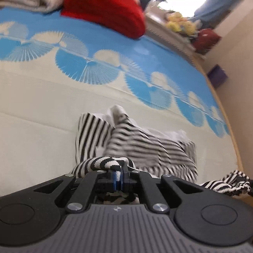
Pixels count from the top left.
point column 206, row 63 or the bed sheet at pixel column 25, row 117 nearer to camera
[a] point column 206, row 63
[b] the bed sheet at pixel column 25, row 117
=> [b]
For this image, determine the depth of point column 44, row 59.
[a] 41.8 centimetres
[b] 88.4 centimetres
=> [a]
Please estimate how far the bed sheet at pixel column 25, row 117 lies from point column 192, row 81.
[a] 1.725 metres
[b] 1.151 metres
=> [b]
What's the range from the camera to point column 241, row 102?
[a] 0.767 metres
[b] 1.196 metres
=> [b]
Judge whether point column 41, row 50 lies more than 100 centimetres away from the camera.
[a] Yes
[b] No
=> [b]
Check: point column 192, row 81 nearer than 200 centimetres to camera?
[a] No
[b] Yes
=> [b]
